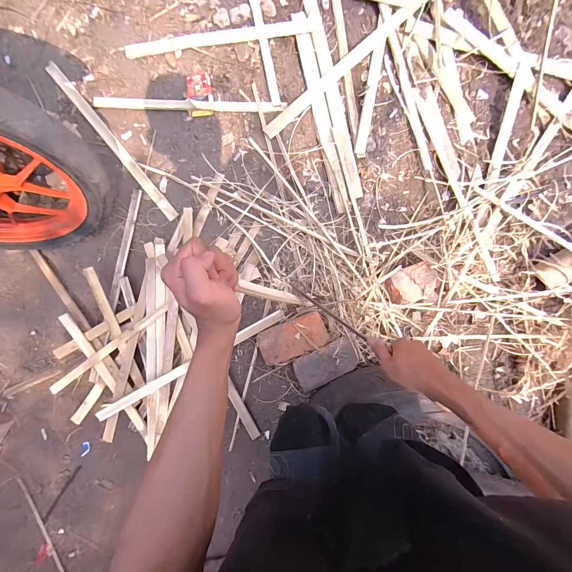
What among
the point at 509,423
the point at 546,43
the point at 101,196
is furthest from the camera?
the point at 546,43

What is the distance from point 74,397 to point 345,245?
33.68 inches

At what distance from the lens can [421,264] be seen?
71.9 cm

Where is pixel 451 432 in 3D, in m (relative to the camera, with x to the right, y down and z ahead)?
(0.335, 0.297, 0.596)

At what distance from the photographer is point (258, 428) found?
2.559 feet

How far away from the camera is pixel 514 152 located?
0.750 m

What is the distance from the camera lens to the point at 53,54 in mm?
829

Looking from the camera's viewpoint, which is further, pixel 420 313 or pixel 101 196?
pixel 420 313

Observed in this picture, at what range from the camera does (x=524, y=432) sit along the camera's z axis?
33.7cm

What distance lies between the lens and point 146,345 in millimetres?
770

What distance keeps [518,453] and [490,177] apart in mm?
670

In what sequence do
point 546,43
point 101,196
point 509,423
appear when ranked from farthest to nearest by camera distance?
point 546,43 > point 101,196 > point 509,423

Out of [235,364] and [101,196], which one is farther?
[235,364]

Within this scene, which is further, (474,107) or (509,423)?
(474,107)

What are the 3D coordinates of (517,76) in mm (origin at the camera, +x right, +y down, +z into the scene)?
(579, -523, 734)

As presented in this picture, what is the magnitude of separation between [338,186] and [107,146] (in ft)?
2.159

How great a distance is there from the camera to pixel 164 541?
26.6 cm

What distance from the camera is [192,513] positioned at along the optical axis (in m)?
0.279

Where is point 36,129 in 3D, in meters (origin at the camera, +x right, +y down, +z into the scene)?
(-0.423, -0.265, 0.498)

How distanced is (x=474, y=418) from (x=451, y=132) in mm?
717

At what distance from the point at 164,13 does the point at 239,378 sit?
102.6cm

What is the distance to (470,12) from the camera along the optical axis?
0.778 meters

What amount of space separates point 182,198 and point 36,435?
780 millimetres
